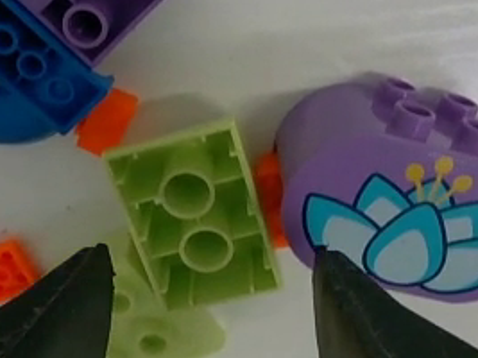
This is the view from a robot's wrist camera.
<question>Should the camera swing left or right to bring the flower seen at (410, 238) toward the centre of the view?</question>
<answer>right</answer>
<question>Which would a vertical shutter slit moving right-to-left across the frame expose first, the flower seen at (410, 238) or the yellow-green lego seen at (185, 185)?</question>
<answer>the flower</answer>
